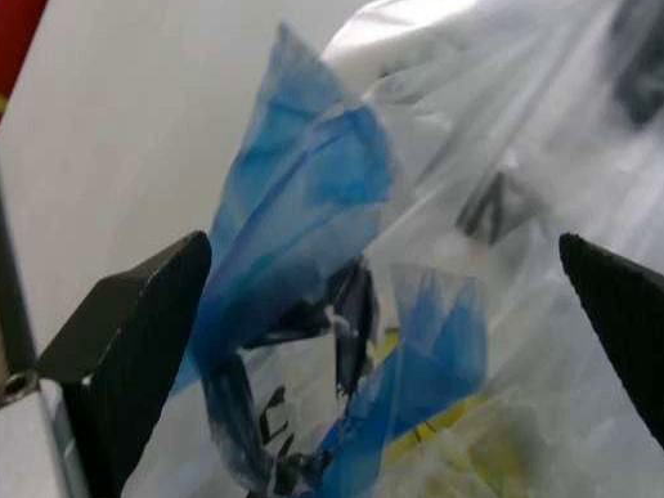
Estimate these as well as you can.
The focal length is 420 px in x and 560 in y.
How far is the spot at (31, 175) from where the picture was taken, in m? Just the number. 0.595
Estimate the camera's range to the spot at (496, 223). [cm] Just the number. 20.0
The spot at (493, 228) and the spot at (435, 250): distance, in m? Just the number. 0.030
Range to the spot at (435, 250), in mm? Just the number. 215
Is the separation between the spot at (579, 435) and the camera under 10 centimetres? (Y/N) N.
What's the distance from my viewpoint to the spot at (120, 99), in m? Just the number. 0.485
